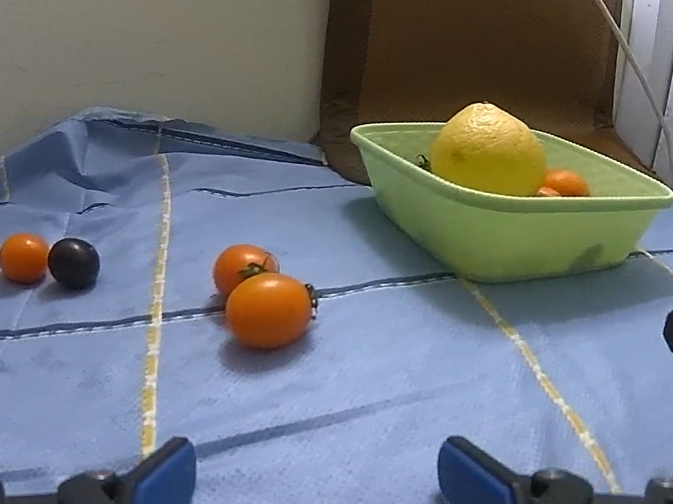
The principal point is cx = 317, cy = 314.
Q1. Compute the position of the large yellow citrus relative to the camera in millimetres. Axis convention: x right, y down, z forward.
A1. (86, -91, 261)

